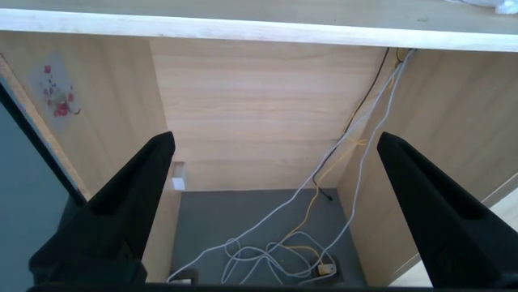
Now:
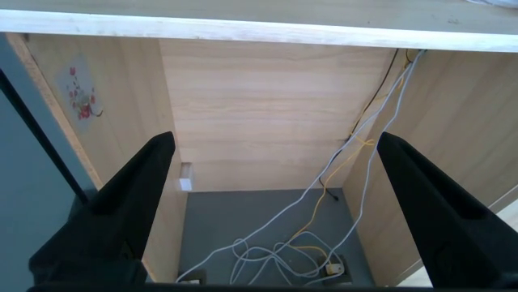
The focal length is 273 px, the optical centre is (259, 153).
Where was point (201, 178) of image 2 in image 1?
[195, 177]
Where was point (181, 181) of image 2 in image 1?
[174, 180]
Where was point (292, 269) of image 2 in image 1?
[284, 269]
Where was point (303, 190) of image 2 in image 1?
[296, 189]
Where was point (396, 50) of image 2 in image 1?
[387, 49]
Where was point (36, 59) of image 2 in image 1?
[4, 56]
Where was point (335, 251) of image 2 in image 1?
[327, 251]
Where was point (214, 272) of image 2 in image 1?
[205, 271]
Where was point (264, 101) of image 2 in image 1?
[255, 101]
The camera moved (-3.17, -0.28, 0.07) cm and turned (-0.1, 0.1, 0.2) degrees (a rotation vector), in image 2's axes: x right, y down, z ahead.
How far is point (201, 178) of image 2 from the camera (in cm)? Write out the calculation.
Same point in image 1: (195, 177)
Lens distortion: small
Corrected for the turn = (195, 177) rotated by (0.1, -0.1, -0.2) degrees = (195, 177)
Shift in x = 195 - 201 = -6 px, too small to triangulate
Estimated depth ~ 117.2 cm
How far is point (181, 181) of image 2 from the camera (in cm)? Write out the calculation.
Same point in image 1: (174, 180)
Lens distortion: small
Corrected for the turn = (174, 180) rotated by (0.1, -0.1, -0.2) degrees = (174, 180)
Shift in x = 174 - 181 = -7 px, too small to triangulate
Estimated depth ~ 104.5 cm
